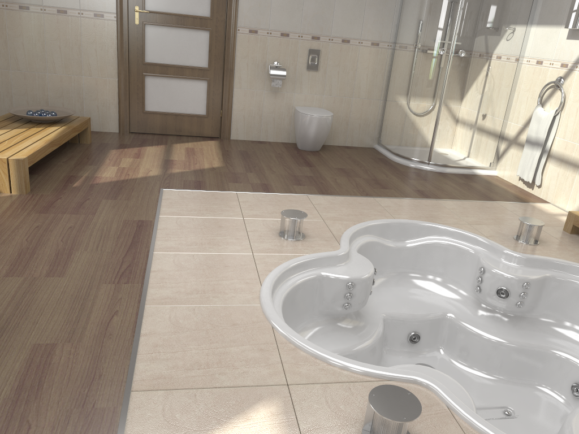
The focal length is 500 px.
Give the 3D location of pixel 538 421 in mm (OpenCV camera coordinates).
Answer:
(1257, 1035, 2531)

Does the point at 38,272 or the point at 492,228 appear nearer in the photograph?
the point at 38,272

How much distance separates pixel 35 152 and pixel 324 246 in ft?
6.25

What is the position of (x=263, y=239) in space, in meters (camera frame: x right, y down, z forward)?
(-0.14, 0.12, 2.73)

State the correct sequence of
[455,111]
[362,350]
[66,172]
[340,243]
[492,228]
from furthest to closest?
1. [455,111]
2. [66,172]
3. [492,228]
4. [340,243]
5. [362,350]

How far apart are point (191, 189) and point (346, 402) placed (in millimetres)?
2181

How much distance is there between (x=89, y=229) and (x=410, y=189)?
2.43 metres

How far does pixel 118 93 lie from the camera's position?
4681 millimetres

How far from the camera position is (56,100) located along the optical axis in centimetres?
462

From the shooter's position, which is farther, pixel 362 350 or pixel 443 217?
pixel 443 217

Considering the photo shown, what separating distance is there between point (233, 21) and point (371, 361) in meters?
3.38

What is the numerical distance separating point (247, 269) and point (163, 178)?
1.49m

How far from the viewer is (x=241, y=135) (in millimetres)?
5049

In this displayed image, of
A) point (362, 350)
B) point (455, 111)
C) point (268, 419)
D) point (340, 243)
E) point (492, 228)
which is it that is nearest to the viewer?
point (268, 419)

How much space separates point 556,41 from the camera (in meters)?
3.99

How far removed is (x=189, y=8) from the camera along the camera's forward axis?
4.57 meters

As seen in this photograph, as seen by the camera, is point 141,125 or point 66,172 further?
point 141,125

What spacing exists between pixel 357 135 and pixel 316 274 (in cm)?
303

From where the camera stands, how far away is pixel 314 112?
4.69 m

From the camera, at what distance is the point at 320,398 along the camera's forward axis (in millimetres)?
1590

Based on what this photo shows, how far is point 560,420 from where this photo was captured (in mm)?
2558

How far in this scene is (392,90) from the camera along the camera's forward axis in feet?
16.4

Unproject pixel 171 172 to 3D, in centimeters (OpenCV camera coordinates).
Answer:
(-88, -33, 375)
